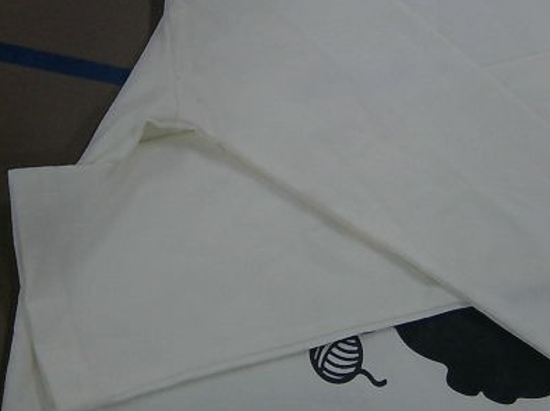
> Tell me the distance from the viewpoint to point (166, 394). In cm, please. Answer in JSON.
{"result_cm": 31.3}
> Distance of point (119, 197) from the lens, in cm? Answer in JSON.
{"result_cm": 32.2}
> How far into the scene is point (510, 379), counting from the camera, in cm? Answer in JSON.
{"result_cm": 37.7}
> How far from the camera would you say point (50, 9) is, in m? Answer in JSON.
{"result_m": 0.332}
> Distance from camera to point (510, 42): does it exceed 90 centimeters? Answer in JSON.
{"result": false}
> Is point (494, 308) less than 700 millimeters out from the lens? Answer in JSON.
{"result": true}
